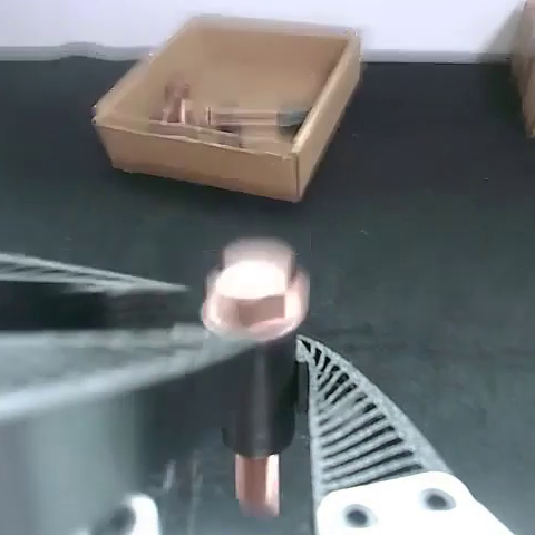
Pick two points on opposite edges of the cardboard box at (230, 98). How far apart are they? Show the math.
Real span ≈ 17.3 cm
Opposite edges: (122, 79), (340, 119)
Apparent span = √((340 − 122)² + (119 − 79)²) = 222 px
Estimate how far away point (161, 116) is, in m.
0.422
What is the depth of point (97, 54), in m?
0.505
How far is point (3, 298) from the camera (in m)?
0.095
